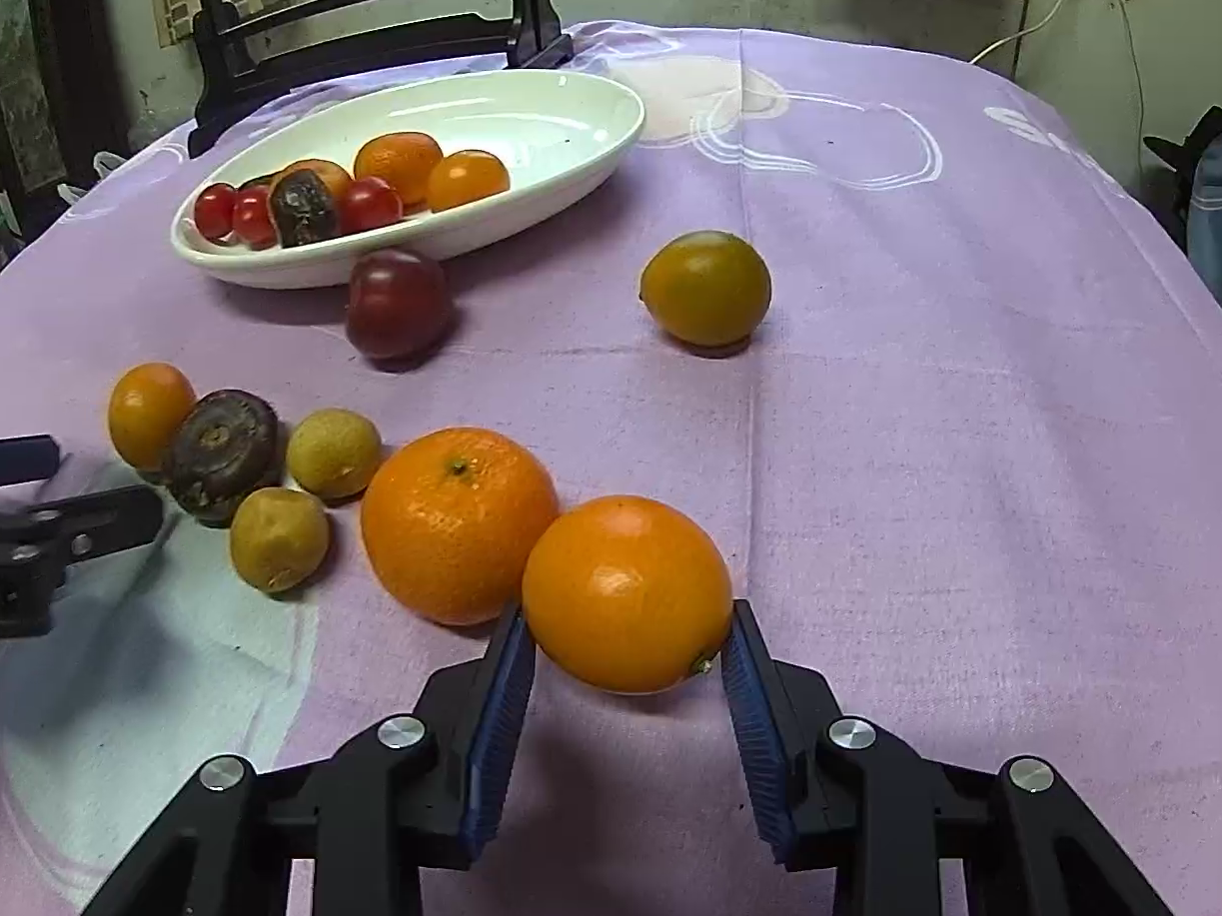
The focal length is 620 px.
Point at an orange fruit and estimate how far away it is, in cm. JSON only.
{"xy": [456, 508], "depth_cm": 11.9}
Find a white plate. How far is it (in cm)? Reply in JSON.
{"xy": [562, 130], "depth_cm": 32.0}
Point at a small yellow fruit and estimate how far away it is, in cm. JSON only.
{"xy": [278, 527], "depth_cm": 13.5}
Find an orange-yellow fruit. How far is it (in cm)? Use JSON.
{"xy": [151, 401], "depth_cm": 15.6}
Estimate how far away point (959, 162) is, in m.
0.286
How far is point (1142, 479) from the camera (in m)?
0.149
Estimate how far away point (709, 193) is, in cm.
26.8
